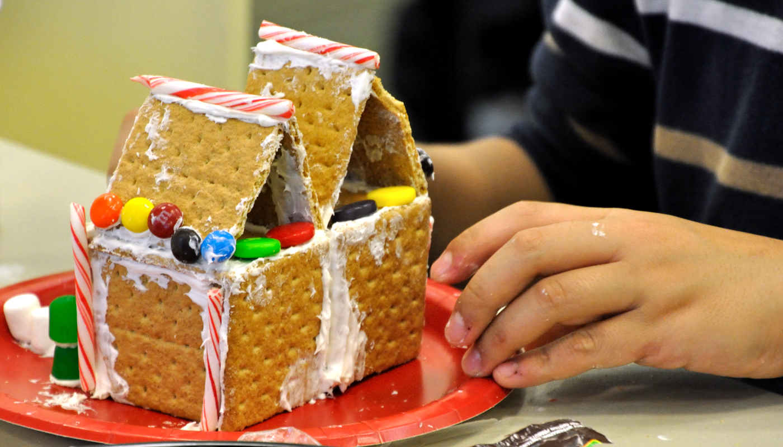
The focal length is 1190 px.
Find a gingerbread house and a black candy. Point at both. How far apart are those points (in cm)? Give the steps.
Gingerbread house: pixel (243, 198), depth ≈ 43.9 cm
Black candy: pixel (354, 211), depth ≈ 48.6 cm
Offset in the image plane ≈ 4.0 cm
Depth offset = 48.6 − 43.9 = 4.7 cm
Total distance = √(offset in the image plane² + depth offset²) = √(4.0² + 4.7²) = 6.2 cm
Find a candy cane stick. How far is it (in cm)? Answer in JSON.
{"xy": [83, 298], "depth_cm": 46.8}
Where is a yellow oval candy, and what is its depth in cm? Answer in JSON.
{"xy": [392, 195], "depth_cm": 49.9}
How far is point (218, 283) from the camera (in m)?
0.438
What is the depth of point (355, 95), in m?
0.476
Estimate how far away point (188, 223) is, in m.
0.445
